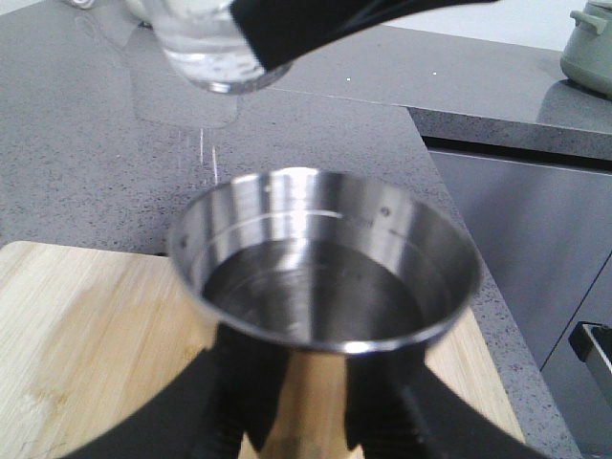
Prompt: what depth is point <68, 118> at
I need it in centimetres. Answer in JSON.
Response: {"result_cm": 46.9}

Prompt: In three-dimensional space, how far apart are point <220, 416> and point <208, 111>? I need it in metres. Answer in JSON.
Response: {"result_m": 0.502}

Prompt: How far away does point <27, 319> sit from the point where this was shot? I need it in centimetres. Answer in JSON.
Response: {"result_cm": 22.9}

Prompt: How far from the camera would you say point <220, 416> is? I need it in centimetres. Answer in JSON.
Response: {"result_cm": 7.2}

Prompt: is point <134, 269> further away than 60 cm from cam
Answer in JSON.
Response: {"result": false}

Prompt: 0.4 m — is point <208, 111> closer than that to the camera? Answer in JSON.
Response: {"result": false}

